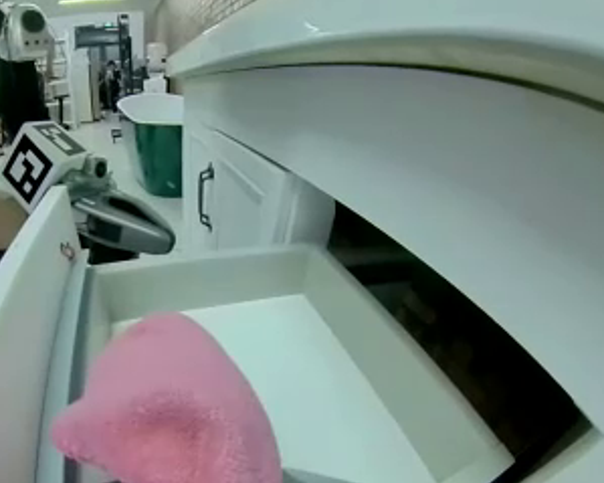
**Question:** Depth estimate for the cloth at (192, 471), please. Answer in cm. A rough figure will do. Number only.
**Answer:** 6

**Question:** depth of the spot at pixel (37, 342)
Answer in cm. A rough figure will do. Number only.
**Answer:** 11

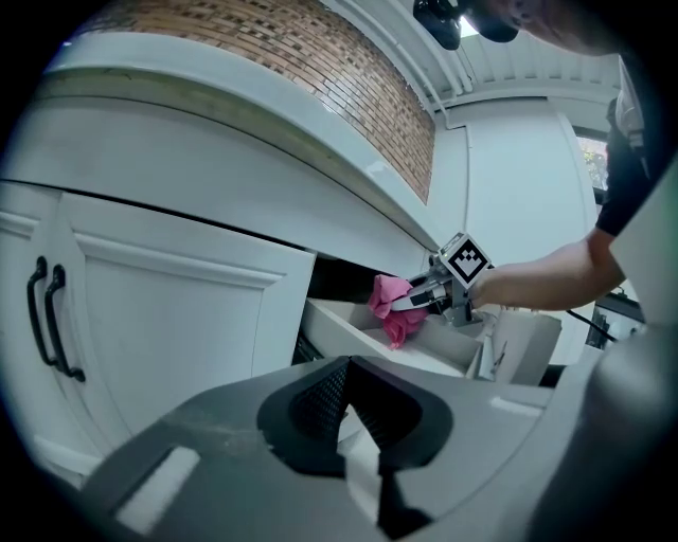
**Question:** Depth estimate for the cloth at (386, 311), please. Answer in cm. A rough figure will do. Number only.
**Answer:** 26

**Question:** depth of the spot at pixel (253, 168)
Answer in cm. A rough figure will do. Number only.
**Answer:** 12

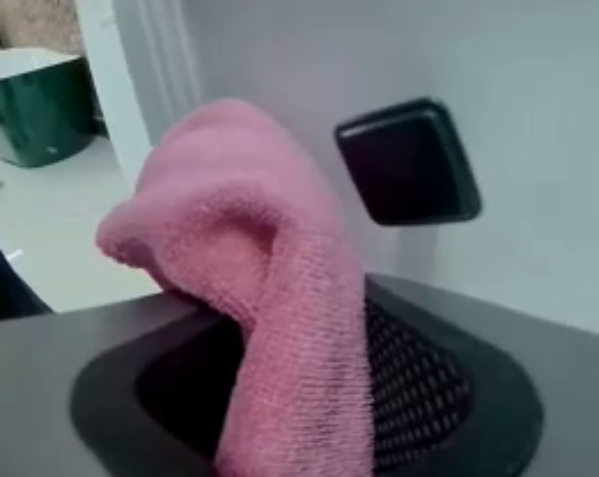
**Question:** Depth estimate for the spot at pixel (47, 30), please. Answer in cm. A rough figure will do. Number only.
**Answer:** 184

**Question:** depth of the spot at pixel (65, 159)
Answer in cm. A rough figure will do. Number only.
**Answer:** 172

